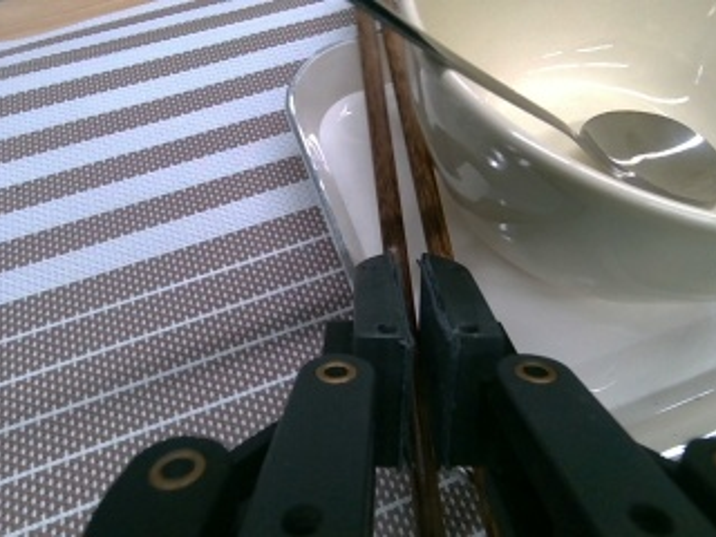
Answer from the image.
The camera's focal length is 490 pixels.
Operator: Straight-line distance, the metal spoon at pixel (654,151) to the point at (406,25), in centimetres?
Robot: My estimate is 10.5 cm.
Operator: What distance separates the point at (446,368) from the camera, in centimetres?
Robot: Depth: 7.4 cm.
Operator: What's the depth of the metal spoon at pixel (654,151) in this frame, in centimetres?
Robot: Somewhere near 14.7 cm.
Operator: The cream bowl at pixel (603,224) — depth, in centimetres?
Robot: It's roughly 8.1 cm from the lens.
Operator: Hey, which is nearer the camera, the point at (146,164) or the point at (406,25)?
Robot: The point at (406,25) is closer to the camera.
Operator: distance from camera to the square cream plate at pixel (332,124), in centimetres?
Robot: About 17.0 cm.
Operator: Who's farther from the camera here, the point at (475,144) or the point at (569,341)?
Robot: I'd go with the point at (569,341).
Operator: Distance, the cream bowl at pixel (603,224) to the square cream plate at pixel (332,124), in centimetres?
Robot: roughly 11.1 cm
